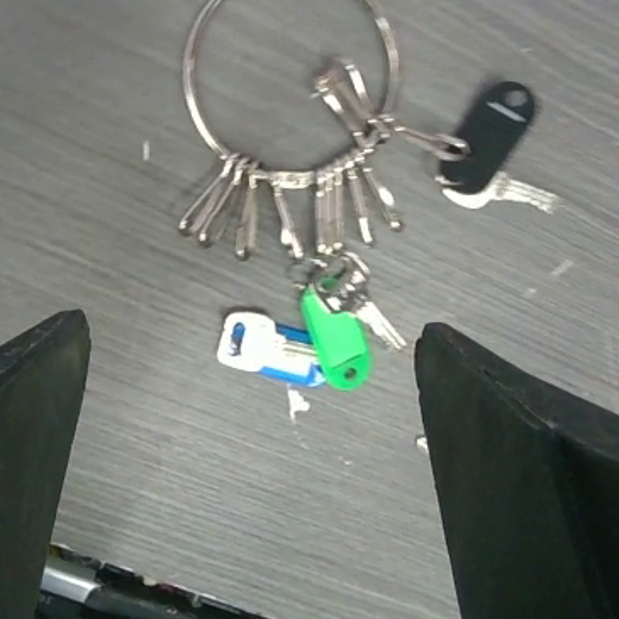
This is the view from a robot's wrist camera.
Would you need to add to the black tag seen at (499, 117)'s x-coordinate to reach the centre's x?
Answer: no
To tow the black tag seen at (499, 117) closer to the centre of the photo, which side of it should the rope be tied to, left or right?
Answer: left
